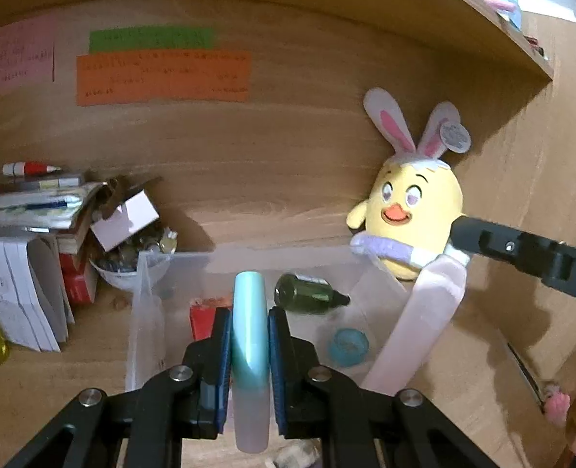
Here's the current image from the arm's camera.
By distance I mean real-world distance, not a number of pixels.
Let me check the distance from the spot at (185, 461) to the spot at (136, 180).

Around 313 millimetres.

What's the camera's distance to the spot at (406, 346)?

Around 171 millimetres.

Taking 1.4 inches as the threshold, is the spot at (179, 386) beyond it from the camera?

Yes.

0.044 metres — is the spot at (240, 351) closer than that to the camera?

No.

